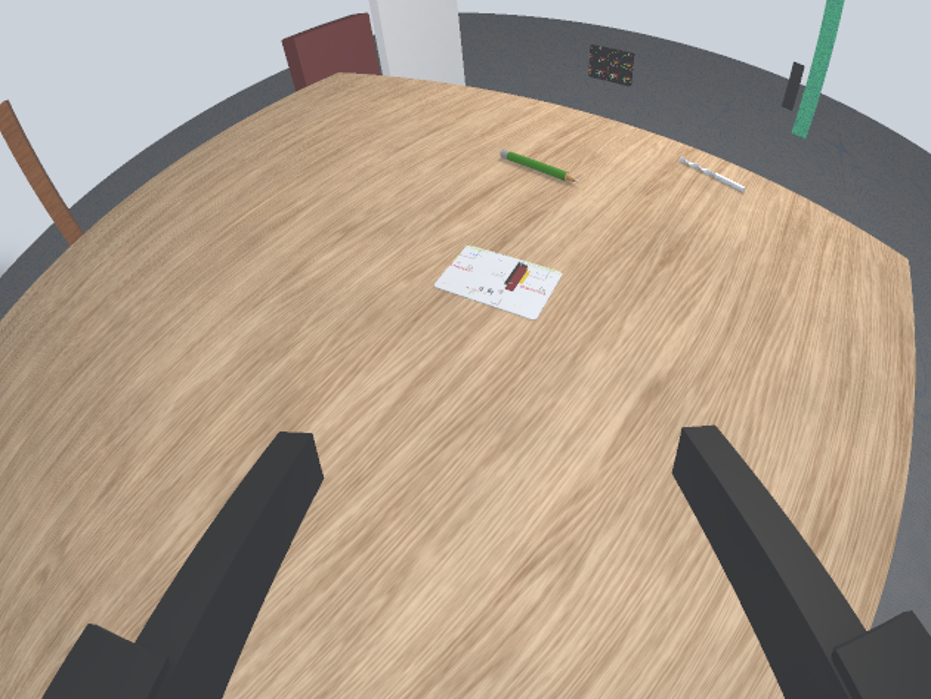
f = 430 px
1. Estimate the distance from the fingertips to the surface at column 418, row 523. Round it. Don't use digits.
fourteen centimetres
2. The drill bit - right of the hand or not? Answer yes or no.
yes
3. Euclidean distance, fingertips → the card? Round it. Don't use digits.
twenty-three centimetres
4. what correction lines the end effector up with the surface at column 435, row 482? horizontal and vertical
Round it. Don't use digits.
left three centimetres and down nine centimetres
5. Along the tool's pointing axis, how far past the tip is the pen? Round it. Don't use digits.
thirty-seven centimetres
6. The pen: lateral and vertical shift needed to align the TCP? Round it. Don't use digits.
right four centimetres and up nine centimetres
